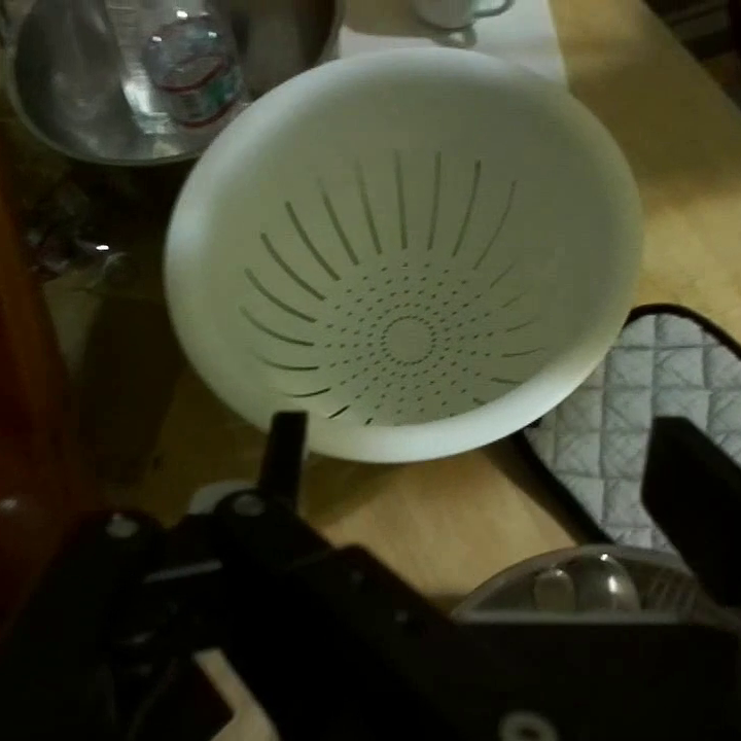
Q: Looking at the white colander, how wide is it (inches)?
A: 10.3 in
